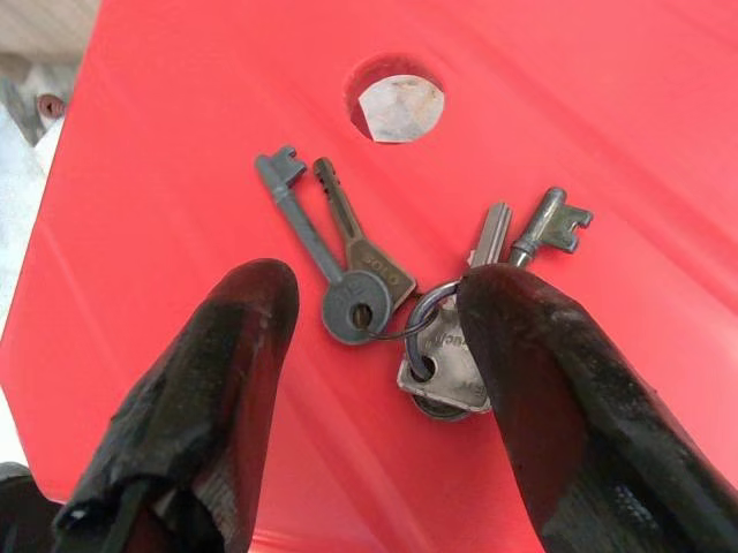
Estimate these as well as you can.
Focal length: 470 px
Query: please estimate depth for the spot at <531, 137>
Report lengths in cm. Just the number.
Result: 12.4
Query: Find the distance between the keys at pixel <386, 302> and the camera. Report lengths in cm. Just the number.
Result: 11.9
Query: which one closer to camera, the spot at <338, 346> or the spot at <270, 125>?
Result: spot at <338, 346>
Query: Looking at this photo, would you say the spot at <45, 394> is nearer to the camera than the spot at <574, 152>? Reply YES or NO.
Result: NO
Query: distance from camera to the spot at <567, 68> (cm)? Just the number.
Result: 12.6
Query: Is the separation between the spot at <416, 33> and the camera under 8 cm? Reply YES or NO.
Result: NO
Query: What's the distance between the keys at pixel <386, 302> and the spot at <416, 33> (cm)? Just the number.
Result: 8.4
